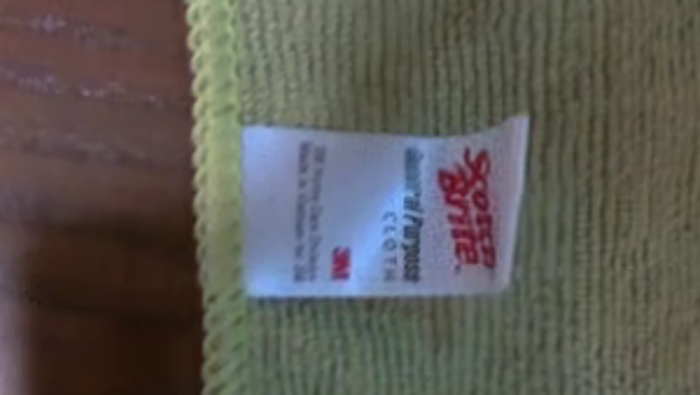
* **estimated depth of the white label @ (383, 206) (metres):** 0.10
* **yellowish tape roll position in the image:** yellowish tape roll not found
